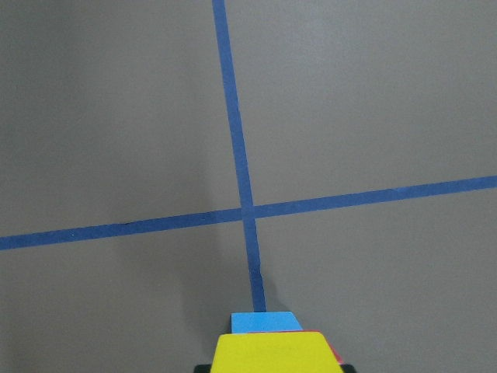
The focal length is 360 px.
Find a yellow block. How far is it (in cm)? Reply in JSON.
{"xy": [296, 351], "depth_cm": 15.8}
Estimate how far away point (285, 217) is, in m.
0.289
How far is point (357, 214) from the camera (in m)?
0.292
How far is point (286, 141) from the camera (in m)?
0.292
